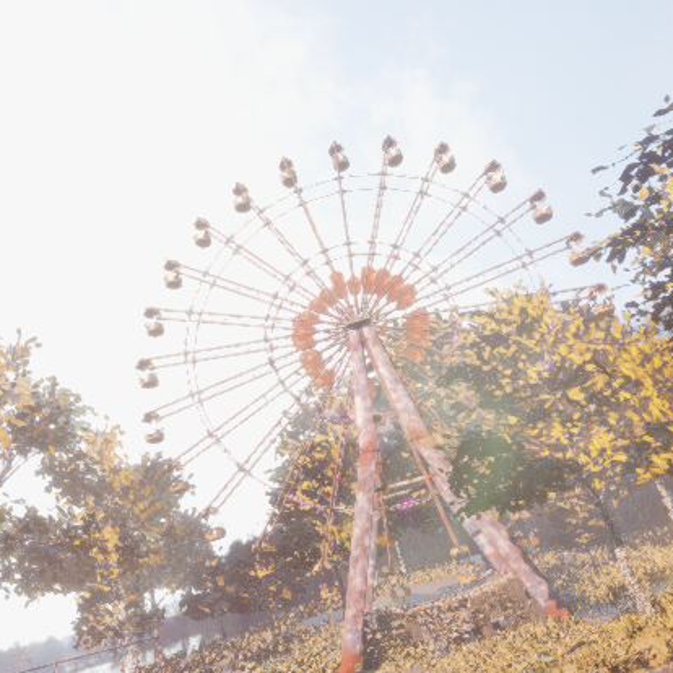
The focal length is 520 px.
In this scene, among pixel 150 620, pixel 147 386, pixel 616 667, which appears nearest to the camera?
pixel 616 667

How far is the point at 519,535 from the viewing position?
39.9 m

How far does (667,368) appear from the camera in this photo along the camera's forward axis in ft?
79.2

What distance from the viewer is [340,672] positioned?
107ft

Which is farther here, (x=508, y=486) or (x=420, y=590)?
(x=420, y=590)

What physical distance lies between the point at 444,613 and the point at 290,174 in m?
43.8

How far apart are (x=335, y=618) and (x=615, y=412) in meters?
47.9

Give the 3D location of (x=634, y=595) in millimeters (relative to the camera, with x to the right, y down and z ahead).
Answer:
(15334, 13418, 25408)

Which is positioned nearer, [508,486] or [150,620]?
[508,486]

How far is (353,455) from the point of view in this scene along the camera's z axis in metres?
55.9

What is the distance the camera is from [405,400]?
41957 mm

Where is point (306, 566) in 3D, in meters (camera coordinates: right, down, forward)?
(-2.94, 22.75, 48.41)

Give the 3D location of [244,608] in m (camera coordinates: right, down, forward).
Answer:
(-10.18, 30.37, 54.01)

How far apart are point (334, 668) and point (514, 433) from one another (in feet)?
72.6

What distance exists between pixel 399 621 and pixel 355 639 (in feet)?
24.2

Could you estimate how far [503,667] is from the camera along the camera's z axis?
2614cm

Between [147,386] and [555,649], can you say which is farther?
[147,386]

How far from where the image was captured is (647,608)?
2499cm

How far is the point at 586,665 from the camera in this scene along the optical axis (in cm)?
2247

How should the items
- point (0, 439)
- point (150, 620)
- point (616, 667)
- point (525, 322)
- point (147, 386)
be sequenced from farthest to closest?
point (150, 620)
point (147, 386)
point (0, 439)
point (525, 322)
point (616, 667)

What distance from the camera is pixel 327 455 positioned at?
53.8 metres

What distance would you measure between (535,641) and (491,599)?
7292 millimetres

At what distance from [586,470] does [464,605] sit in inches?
701
